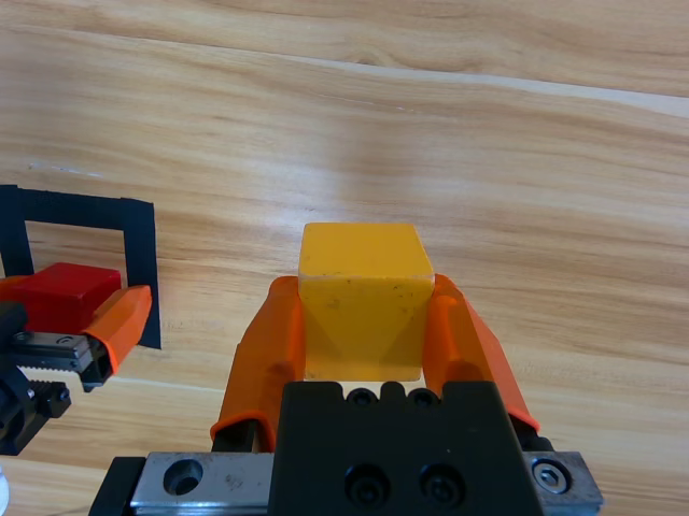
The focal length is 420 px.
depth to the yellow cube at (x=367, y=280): 123 mm
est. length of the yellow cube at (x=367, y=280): 53 mm
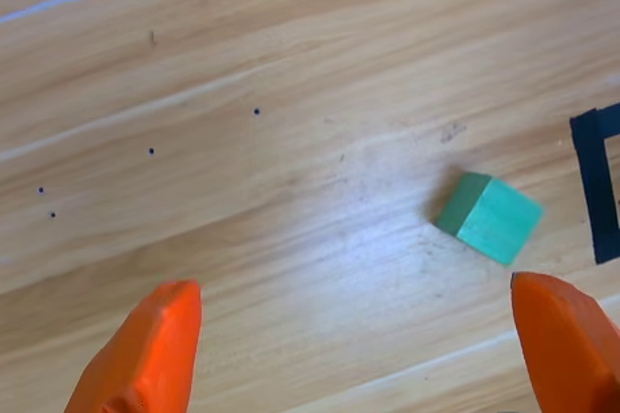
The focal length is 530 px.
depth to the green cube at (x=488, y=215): 303 mm
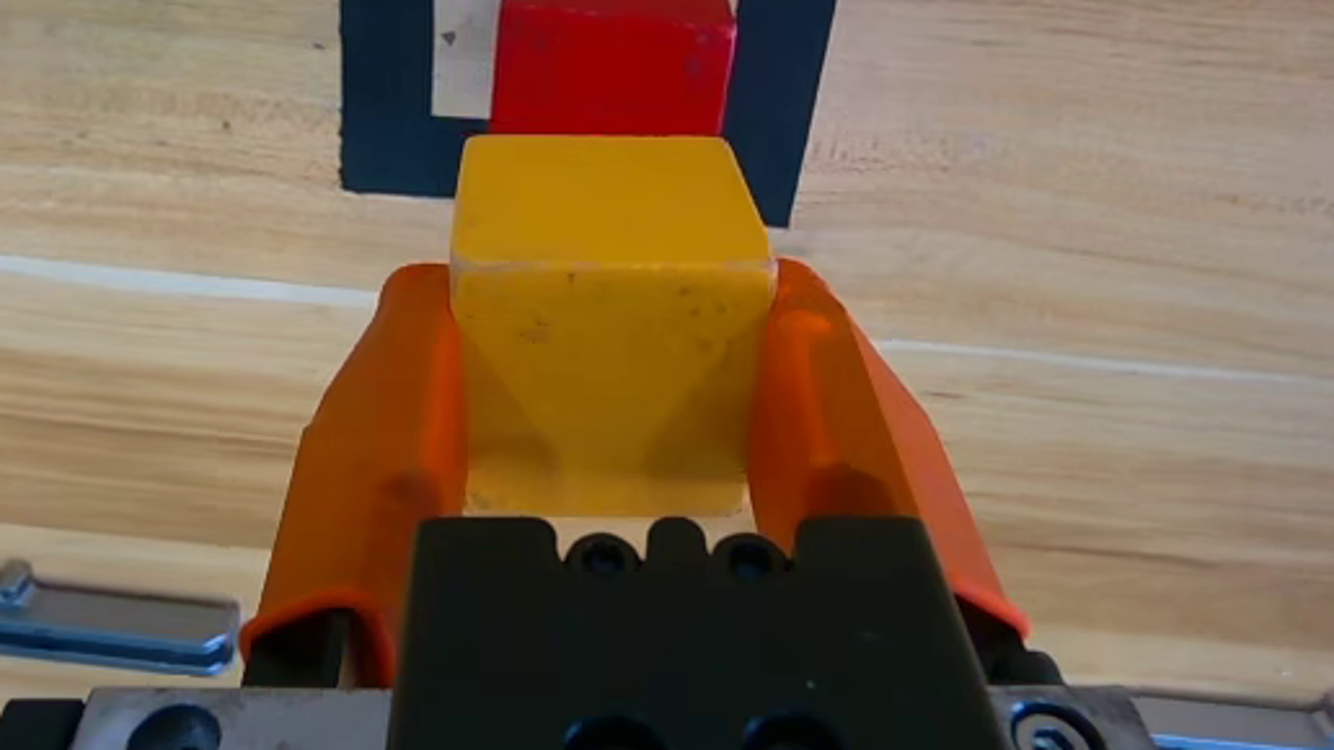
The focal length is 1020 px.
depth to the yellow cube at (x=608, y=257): 123 mm
